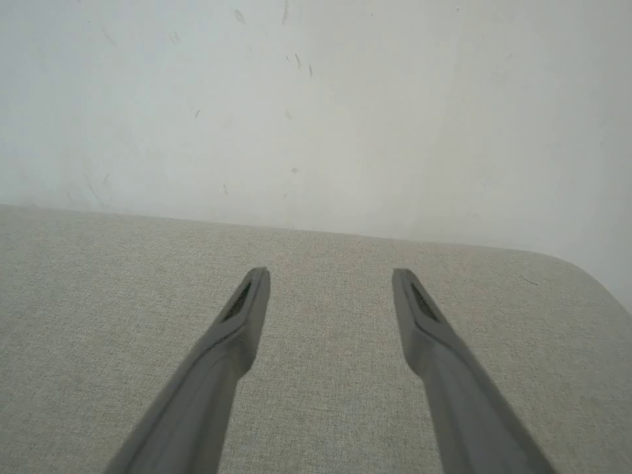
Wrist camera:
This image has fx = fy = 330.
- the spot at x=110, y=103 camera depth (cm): 52.4
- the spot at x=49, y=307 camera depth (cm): 29.7
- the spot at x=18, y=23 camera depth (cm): 47.3
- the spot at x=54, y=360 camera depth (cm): 25.1
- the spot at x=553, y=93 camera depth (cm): 41.9
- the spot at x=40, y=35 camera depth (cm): 48.0
